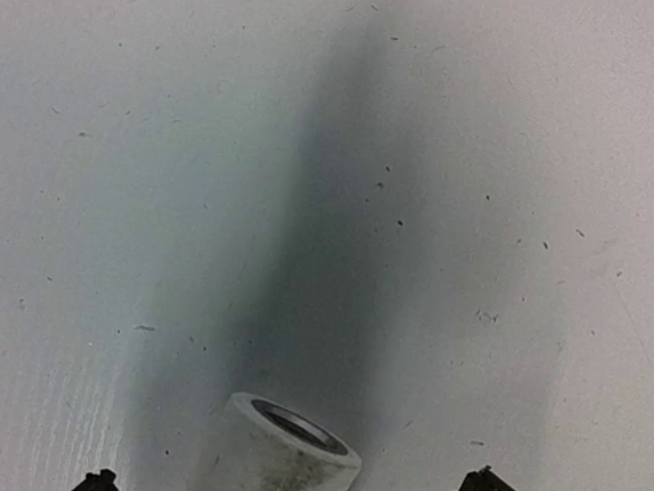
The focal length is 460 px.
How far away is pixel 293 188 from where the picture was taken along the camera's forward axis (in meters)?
0.14

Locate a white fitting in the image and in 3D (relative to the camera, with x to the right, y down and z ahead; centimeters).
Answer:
(269, 479), at (-1.2, 5.2, 9.2)

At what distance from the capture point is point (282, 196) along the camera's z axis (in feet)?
0.47

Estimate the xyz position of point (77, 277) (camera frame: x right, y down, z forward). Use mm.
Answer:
(-81, 10, 134)

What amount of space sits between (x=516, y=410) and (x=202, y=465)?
0.10 metres

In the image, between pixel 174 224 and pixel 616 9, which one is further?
pixel 616 9

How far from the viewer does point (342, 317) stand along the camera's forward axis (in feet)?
0.45

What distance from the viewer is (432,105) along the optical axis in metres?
0.15

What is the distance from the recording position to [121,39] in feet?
0.50

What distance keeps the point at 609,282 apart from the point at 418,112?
9.1 centimetres

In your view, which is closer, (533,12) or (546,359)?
(546,359)

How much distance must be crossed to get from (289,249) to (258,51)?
0.07 metres

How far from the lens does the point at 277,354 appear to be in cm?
13.3

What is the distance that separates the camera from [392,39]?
15.6cm

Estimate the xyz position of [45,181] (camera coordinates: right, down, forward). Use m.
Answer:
(-0.099, -0.024, 0.140)

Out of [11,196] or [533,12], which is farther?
[533,12]

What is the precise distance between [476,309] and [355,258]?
1.64 inches

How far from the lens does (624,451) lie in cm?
13.1
